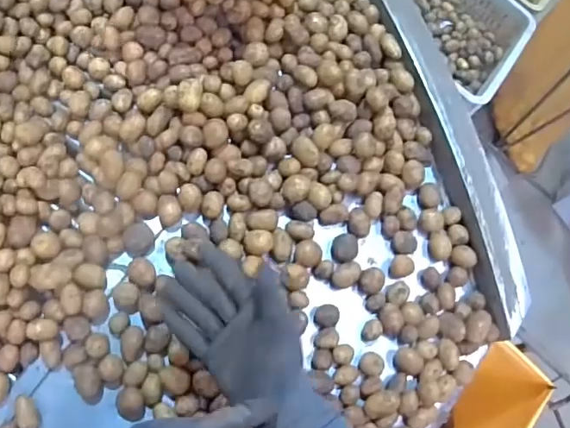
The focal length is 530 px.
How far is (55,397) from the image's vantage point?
0.563m

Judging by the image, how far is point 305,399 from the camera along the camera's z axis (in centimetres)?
39.9

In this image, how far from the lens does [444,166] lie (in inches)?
28.22

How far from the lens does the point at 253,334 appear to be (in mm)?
438

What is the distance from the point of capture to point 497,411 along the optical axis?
1014 millimetres

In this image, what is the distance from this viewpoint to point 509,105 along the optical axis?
68.14 inches

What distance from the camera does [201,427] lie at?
13.00 inches

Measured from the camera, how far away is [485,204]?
2.209 ft
